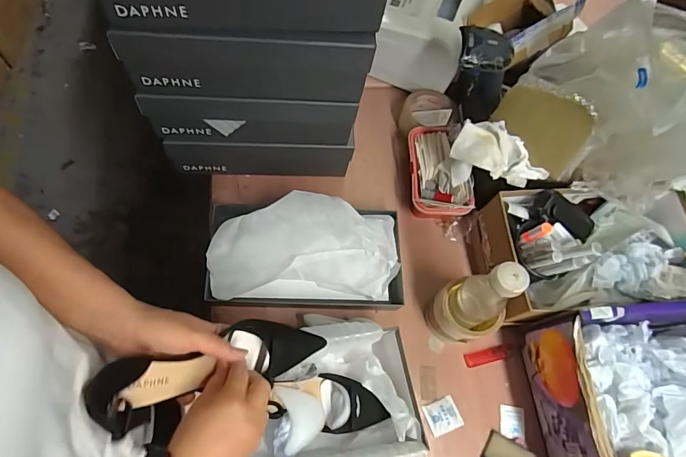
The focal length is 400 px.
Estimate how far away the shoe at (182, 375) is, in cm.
40.1
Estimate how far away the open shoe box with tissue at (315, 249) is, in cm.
62.4
